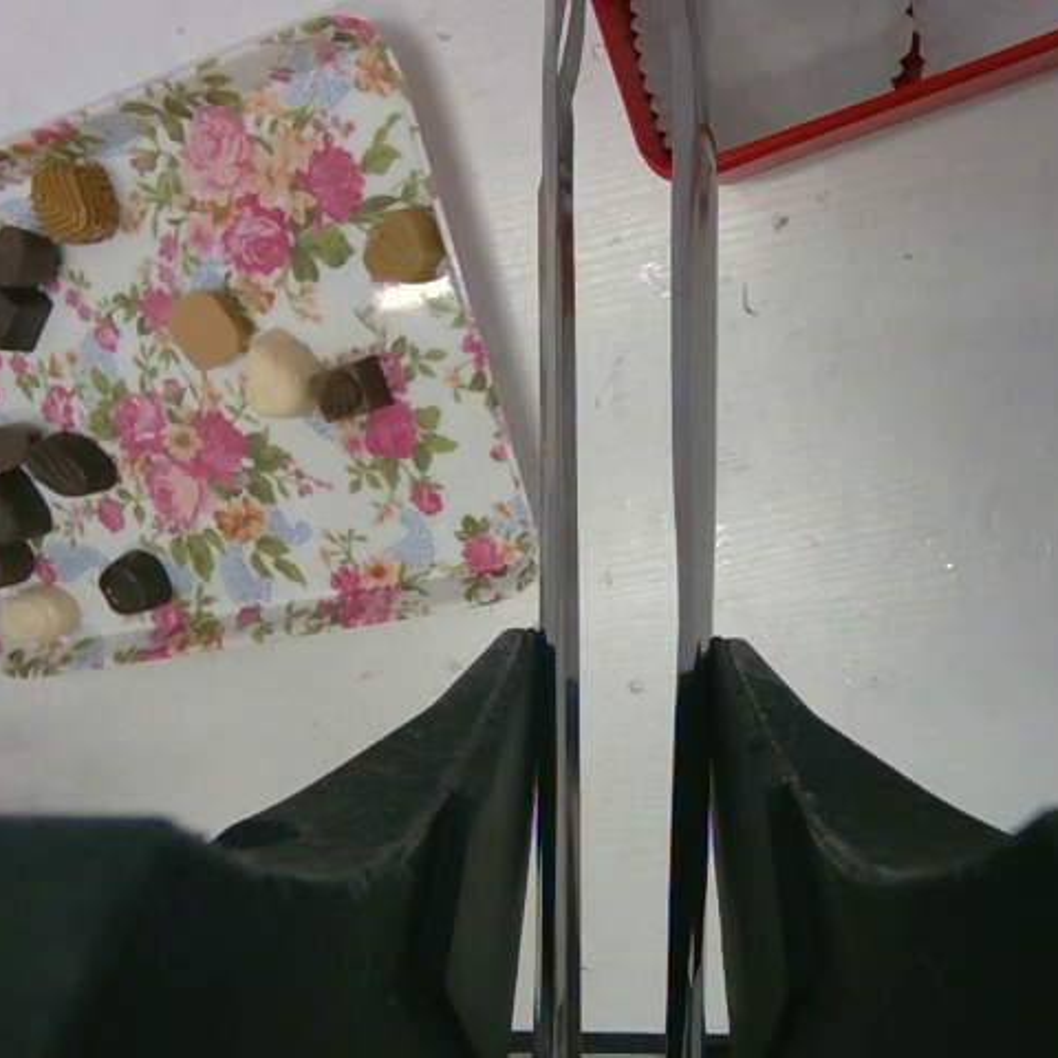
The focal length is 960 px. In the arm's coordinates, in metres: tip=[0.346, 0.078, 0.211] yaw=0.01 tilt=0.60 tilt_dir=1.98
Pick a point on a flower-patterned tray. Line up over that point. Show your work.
Flower-patterned tray: at (320, 527)
Where the gripper would land: (777, 400)
Offset right in the image ≈ -0.186 m
Offset up in the image ≈ -0.062 m
Image right, in the arm's axes = (cos(yaw), sin(yaw)) = (cos(0.01), sin(0.01)) = (1.000, 0.010)
Image up, in the arm's axes = (-sin(yaw), cos(yaw)) = (-0.010, 1.000)
Move = offset right × image right + offset up × image up = -0.186 × (1.000, 0.010) + (-0.062) × (-0.010, 1.000) = (-0.185, -0.064) m
Goal = tip + move = (0.346, 0.078) + (-0.185, -0.064) = (0.161, 0.014) m
Length of the move = √((-0.185)² + (-0.064)²) = 0.196 m
Lined up already (within 0.02 m)? 0.196 ≥ 0.02, so no
